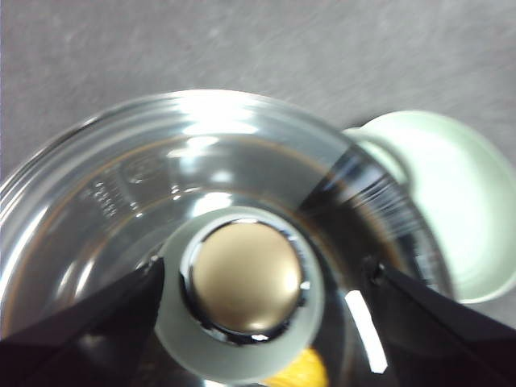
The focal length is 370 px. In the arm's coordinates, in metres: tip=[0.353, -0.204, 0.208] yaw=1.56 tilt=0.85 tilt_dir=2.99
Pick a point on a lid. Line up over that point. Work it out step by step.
Lid: at (247, 247)
Where the gripper would land: (263, 268)
Gap right in the image ≈ -0.006 m
Gap up in the image ≈ 0.006 m
Image right, in the arm's axes = (cos(yaw), sin(yaw)) = (cos(1.56), sin(1.56)) = (0.011, 1.000)
Image up, in the arm's axes = (-sin(yaw), cos(yaw)) = (-1.000, 0.011)
Move = gap right × image right + gap up × image up = -0.006 × (0.011, 1.000) + 0.006 × (-1.000, 0.011) = (-0.006, -0.006) m
Target = tip + move = (0.353, -0.204) + (-0.006, -0.006) = (0.347, -0.210) m
Length of the move = √((-0.006)² + (-0.006)²) = 0.008 m
Already lined up (within 0.02 m)? 0.008 < 0.02, so yes
